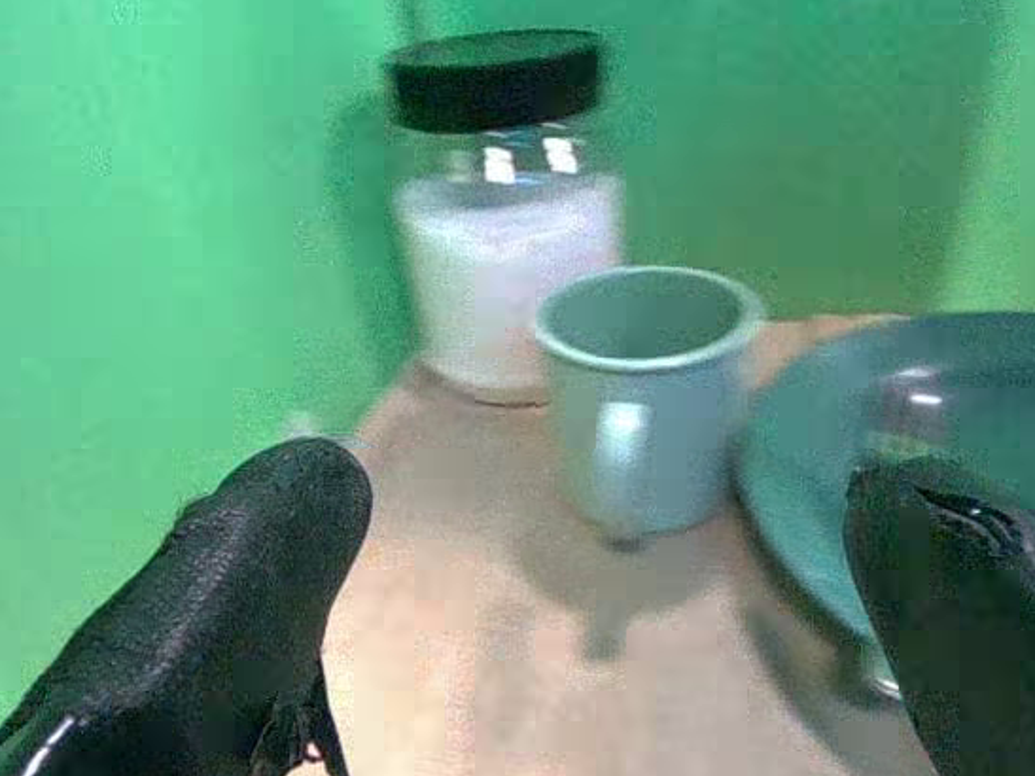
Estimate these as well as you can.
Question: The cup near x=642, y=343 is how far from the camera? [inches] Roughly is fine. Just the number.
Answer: 13

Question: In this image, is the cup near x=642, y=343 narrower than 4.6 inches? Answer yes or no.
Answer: Yes.

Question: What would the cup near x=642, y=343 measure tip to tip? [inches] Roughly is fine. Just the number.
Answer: 4

